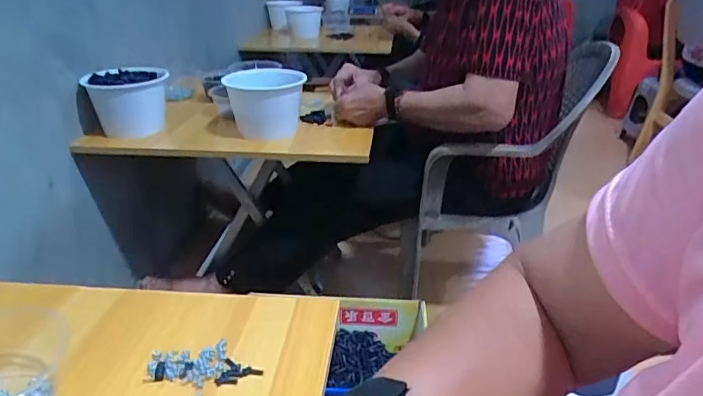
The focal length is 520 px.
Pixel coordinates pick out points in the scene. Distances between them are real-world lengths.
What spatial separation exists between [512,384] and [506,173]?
32.16 inches

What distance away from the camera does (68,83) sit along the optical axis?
0.97m

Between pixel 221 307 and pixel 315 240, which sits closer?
pixel 221 307

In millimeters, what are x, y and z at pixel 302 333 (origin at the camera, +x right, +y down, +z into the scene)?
(-48, 134, 512)

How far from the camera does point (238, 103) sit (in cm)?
99.3

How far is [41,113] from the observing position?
0.93m

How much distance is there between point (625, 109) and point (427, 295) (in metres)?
1.60

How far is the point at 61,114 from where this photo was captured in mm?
979

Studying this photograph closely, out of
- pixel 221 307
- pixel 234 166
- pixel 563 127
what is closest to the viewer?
pixel 221 307

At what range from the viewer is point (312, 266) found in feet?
4.39

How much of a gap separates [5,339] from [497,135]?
849 millimetres

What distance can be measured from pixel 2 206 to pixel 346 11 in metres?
1.79

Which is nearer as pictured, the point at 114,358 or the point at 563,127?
the point at 114,358

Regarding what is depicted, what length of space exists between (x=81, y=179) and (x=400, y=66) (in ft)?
2.48

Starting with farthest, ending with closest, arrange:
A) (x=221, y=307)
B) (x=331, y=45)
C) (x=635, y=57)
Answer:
(x=635, y=57) > (x=331, y=45) > (x=221, y=307)

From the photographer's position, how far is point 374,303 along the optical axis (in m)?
1.10

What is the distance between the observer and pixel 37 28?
32.73 inches

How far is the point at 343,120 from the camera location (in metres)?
1.08

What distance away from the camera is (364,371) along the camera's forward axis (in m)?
1.05

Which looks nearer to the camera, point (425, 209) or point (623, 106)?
point (425, 209)

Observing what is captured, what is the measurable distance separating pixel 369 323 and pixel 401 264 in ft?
0.96

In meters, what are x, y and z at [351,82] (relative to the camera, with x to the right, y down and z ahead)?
(0.001, -0.263, 1.180)

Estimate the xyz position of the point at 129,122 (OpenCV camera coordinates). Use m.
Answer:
(-0.454, -0.154, 1.057)
